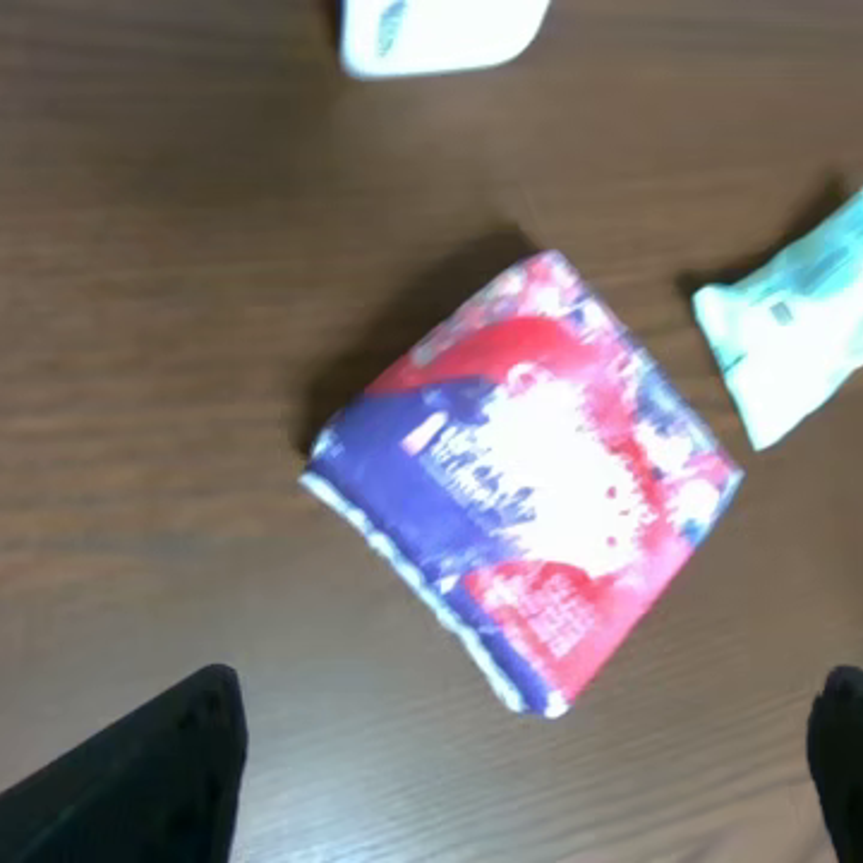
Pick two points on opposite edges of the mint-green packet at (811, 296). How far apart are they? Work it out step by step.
Real size ≈ 6.7 cm
Edges: (782, 249), (855, 367)
Size in the image = sqrt((855 - 782)^2 + (367 - 249)^2) = 139 px
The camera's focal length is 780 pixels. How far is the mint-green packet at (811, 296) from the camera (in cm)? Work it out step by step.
Distance = focal length * real size / size in the image = 780 * 6.7 / 139 = 37.6 cm
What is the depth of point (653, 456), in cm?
30.0
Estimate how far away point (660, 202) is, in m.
0.38
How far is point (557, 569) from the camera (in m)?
0.28
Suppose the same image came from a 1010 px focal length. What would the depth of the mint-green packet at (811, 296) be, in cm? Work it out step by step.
Distance = focal length * real size / size in the image = 1010 * 6.7 / 139 = 48.7 cm
